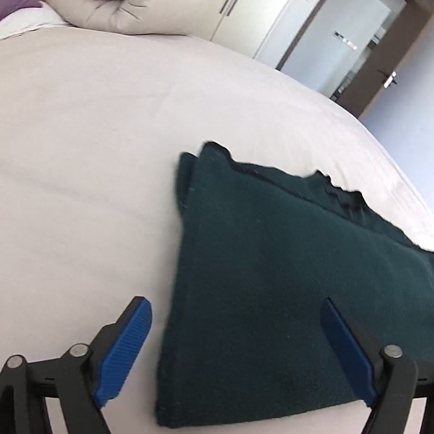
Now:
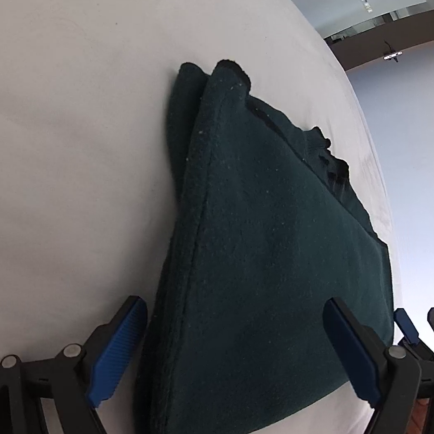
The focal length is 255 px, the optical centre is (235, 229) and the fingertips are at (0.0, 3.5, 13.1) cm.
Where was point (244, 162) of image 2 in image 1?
[233, 202]
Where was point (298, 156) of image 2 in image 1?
[298, 196]
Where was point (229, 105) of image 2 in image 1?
[212, 169]
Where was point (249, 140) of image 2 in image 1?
[235, 188]
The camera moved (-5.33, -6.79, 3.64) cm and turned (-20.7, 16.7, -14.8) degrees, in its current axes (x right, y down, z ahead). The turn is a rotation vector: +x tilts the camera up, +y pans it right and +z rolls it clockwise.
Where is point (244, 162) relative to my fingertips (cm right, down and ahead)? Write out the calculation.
Match in image 1: (233, 202)
Lens distortion: small
With the camera's turn undone = (233, 202) rotated by (20.7, -16.7, 14.8) degrees = (173, 87)
Disparity in y = 87 − 162 = -75 px
Pixels from centre = 87 − 229 = -142 px
Depth = (focal length × move down − pixels from centre × move ahead) ÷ disparity = (255 × (-6.79) − (-142) × 3.64) ÷ (-75) = (-1731.45 − (-516.88)) ÷ (-75) = -1214.57 ÷ (-75) = 16.2 cm
Right of the camera ≈ 0.6 cm
Down from the camera ≈ -4.4 cm
Offset = (right, down, depth) − fingertips = (0.6, -4.4, 16.2) − (0.0, 3.5, 13.1) = (0.6, -7.9, 3.1) cm
Between the fingers? no
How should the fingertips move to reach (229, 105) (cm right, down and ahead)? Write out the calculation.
Match in image 1: (212, 169)
Lens distortion: too large to triangulate
Depth ≈ 15.3 cm
Right of the camera ≈ -0.4 cm
Down from the camera ≈ -8.2 cm
Offset = (right, down, depth) − fingertips = (-0.4, -8.2, 15.3) − (0.0, 3.5, 13.1) = (-0.4, -11.7, 2.2) cm
Between the fingers? no
